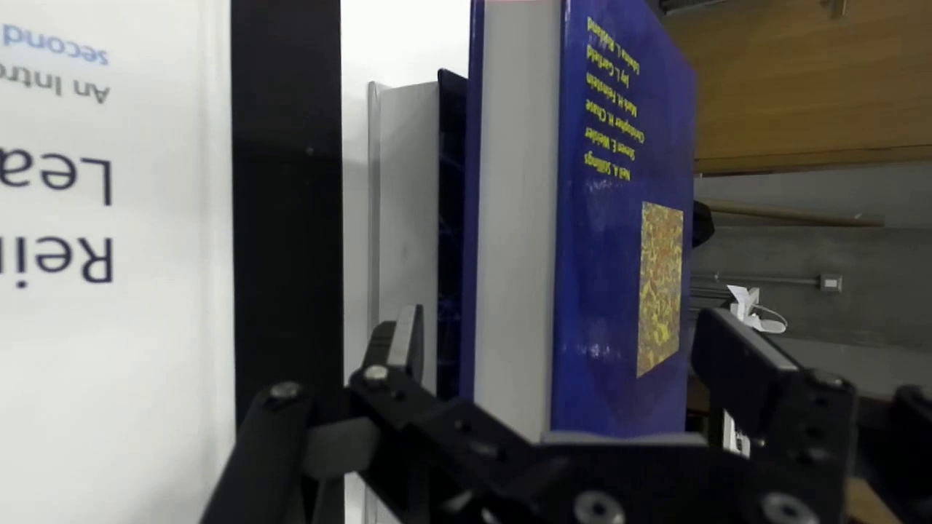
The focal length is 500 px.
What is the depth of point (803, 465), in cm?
8.1
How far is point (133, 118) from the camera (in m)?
0.129
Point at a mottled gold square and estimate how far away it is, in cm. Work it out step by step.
Location: (661, 219)
Edge pixels: (657, 364), (662, 206)
Apparent size = √((662 − 657)² + (364 − 206)²) = 158 px
Physical size ≈ 7.4 cm
Depth = focal length × physical size / apparent size = 500 × 7.4 / 158 = 23.4 cm
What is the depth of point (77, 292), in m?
0.120
